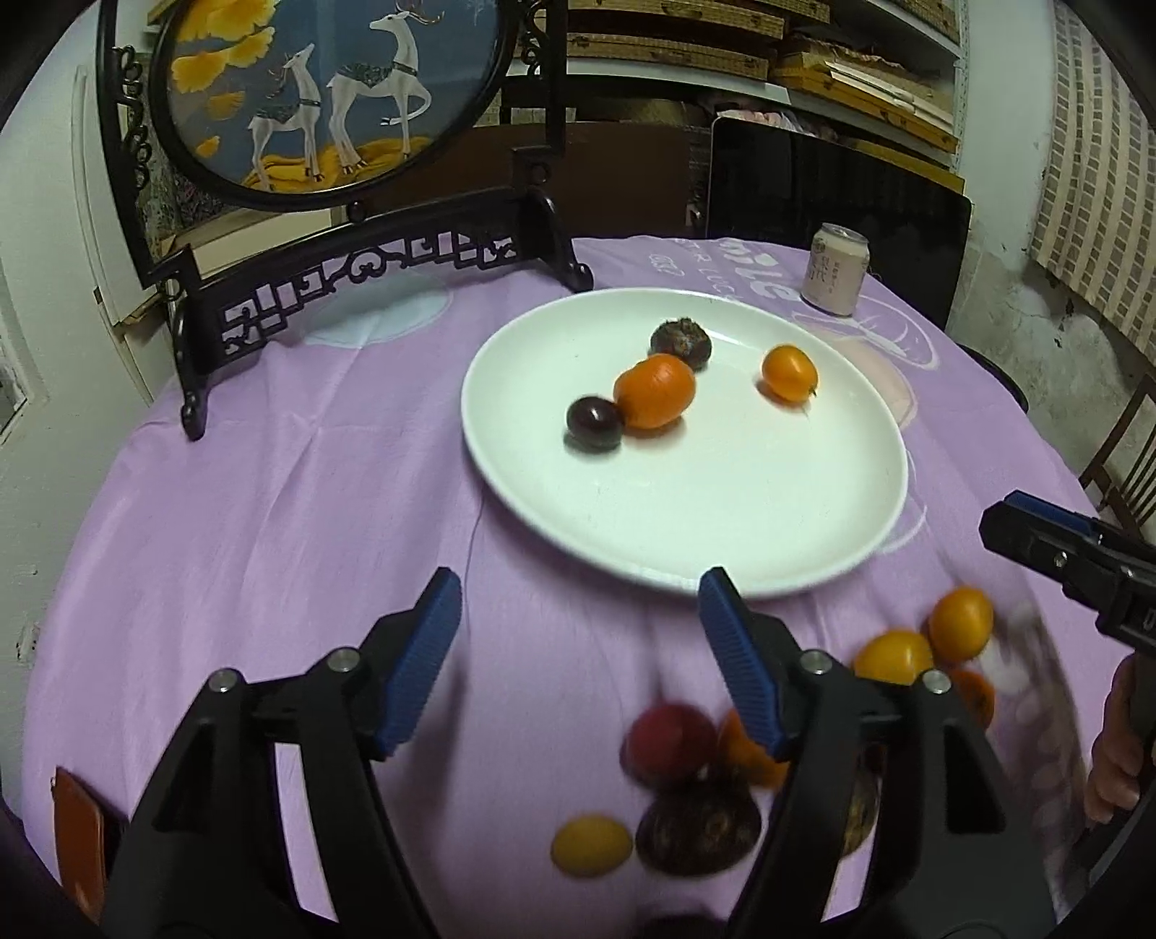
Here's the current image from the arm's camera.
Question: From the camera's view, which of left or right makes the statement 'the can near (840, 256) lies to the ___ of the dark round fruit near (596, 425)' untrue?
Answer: left

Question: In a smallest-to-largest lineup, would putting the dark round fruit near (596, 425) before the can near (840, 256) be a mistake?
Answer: no

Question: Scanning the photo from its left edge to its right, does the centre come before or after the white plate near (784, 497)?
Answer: before

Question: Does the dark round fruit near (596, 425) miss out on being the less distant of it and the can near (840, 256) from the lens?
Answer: no

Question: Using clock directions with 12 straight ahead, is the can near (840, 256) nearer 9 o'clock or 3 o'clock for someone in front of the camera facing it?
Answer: 9 o'clock

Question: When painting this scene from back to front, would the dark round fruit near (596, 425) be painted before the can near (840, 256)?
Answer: no

